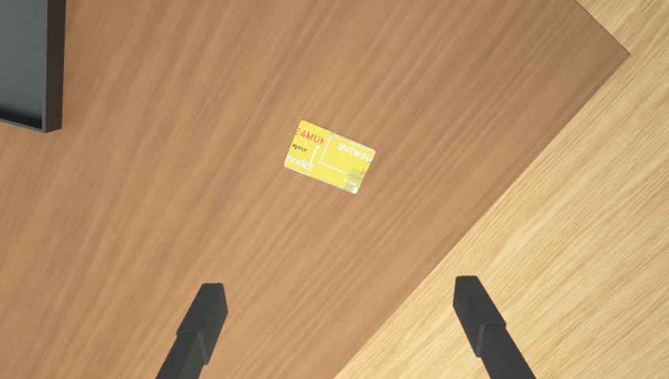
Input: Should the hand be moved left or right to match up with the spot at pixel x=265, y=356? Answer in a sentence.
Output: To center on the spot at pixel x=265, y=356, the arm must translate left.
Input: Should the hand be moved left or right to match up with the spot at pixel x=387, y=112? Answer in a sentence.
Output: To center on the spot at pixel x=387, y=112, the arm must translate right.
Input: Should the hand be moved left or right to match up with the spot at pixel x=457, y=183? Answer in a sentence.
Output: To center on the spot at pixel x=457, y=183, the arm must translate right.
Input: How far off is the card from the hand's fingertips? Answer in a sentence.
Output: The separation between the fingertips and the card measures 22.8 cm.
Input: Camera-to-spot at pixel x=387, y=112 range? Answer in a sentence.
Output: The camera depth at the spot at pixel x=387, y=112 is 36.5 cm.
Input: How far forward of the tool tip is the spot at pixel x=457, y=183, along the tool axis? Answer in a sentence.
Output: For the fingertips to be even with the spot at pixel x=457, y=183, the arm must advance 23.1 cm.
